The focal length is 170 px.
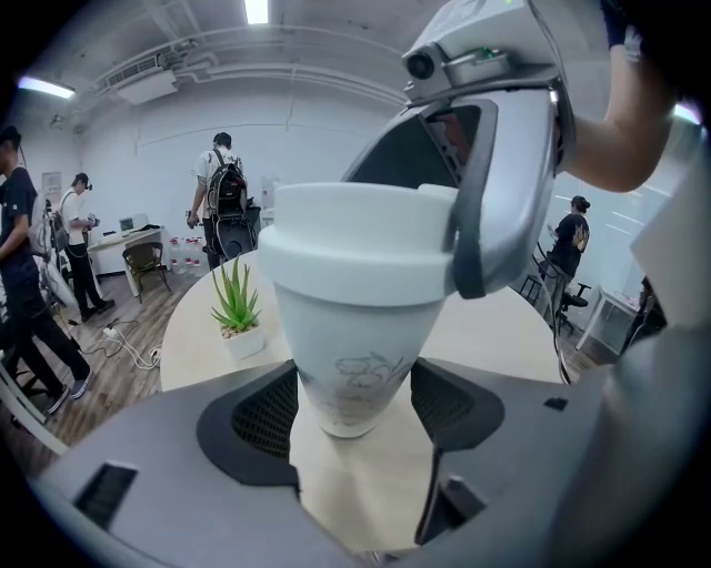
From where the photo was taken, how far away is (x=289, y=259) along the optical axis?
3.8cm

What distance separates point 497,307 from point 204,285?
2.402ft

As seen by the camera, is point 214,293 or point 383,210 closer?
point 383,210

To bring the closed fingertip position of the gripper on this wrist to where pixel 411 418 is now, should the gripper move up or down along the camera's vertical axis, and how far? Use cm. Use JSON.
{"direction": "down", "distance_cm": 8.8}

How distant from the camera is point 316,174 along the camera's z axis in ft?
7.094

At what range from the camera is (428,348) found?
23.2 cm

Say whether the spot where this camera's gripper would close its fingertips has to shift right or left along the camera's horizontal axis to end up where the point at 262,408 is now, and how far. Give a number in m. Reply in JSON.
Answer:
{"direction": "left", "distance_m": 0.043}

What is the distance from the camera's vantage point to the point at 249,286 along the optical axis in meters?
0.359

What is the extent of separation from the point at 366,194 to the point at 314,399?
0.339 feet

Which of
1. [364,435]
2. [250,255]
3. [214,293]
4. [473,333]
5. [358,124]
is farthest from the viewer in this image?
[358,124]

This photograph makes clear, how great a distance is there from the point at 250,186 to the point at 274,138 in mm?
770

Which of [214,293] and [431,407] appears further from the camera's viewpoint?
[214,293]

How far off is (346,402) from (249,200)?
8.567ft

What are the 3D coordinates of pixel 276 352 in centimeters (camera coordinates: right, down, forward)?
(-10.7, 10.0, 20.8)

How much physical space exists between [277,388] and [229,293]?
150 mm

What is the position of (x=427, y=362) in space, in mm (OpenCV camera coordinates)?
(37, 42, 75)

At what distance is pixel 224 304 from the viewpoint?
0.165 m

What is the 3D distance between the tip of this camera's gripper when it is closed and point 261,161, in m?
2.718

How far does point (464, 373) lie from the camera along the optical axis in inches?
2.23

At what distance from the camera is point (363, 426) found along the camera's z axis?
96 mm

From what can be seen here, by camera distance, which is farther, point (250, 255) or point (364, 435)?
point (250, 255)

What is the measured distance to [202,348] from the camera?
0.187 metres

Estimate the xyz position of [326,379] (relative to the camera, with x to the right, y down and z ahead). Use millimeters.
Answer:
(-12, 42, 64)

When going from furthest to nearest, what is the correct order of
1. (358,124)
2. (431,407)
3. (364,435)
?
(358,124) > (364,435) > (431,407)

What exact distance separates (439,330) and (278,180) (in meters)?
2.574

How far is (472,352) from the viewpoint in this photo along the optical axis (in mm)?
222

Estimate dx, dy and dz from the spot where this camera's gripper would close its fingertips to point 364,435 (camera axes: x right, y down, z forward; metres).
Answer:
(0.003, 0.092, 0.013)
